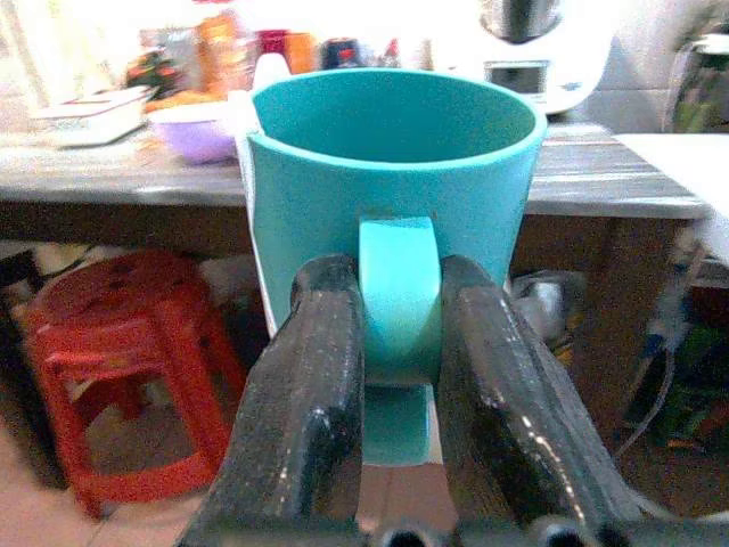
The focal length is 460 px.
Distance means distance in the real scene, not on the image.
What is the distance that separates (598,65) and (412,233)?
84.7 centimetres

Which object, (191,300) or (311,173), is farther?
(191,300)

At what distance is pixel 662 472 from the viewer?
94.5cm

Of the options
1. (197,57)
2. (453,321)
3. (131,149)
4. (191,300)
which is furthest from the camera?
(197,57)

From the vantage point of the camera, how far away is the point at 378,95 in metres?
0.14

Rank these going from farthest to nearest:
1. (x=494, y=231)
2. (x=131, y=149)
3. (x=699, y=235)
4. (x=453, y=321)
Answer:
(x=131, y=149), (x=699, y=235), (x=494, y=231), (x=453, y=321)

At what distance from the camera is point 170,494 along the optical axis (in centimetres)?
92.5

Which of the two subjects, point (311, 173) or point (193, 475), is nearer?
point (311, 173)

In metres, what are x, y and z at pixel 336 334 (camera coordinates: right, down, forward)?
(-0.004, 0.010, 0.066)

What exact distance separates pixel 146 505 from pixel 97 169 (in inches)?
28.49

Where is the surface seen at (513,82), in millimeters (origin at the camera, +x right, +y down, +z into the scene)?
(255, -319, 793)

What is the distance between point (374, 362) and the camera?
0.262ft

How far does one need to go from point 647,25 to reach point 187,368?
3.798ft

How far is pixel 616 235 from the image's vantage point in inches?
19.02

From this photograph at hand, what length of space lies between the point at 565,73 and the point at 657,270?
433mm

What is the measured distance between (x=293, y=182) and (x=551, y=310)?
1.06m

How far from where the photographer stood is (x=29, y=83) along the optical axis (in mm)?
1201

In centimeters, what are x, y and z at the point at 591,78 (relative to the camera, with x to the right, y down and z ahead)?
(37.8, -31.6, 76.5)

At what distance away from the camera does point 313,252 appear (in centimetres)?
10.1

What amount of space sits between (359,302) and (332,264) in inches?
0.55

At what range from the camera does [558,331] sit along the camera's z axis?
1021 mm

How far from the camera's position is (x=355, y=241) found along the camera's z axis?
0.307ft
